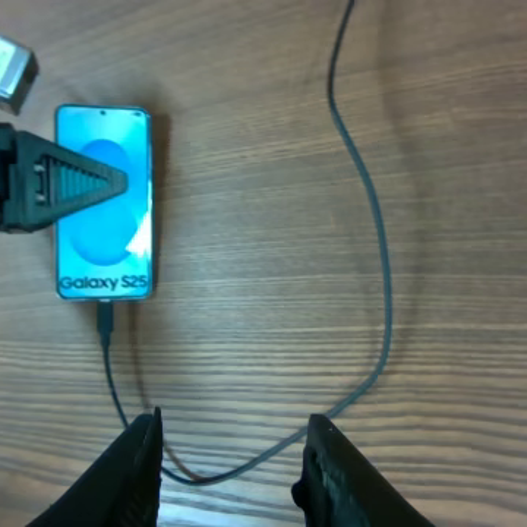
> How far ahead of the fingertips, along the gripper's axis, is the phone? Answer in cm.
26.2
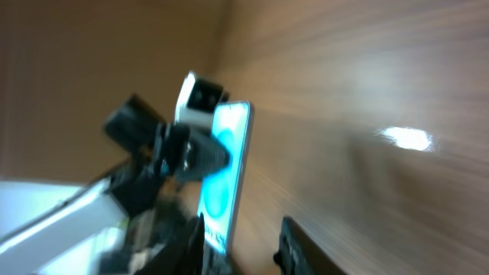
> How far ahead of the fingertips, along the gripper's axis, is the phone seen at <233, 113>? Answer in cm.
16.6
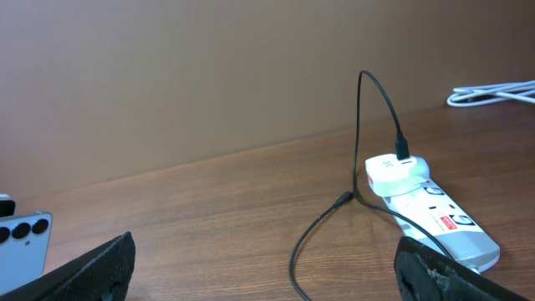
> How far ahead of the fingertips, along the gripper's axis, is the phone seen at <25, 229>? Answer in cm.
11.6
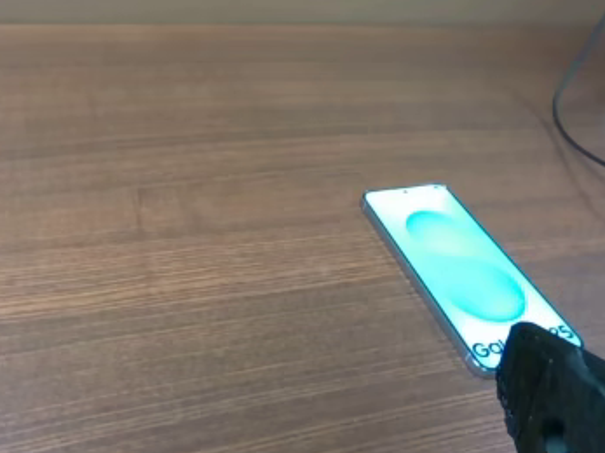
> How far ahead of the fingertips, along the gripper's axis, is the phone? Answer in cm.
18.8
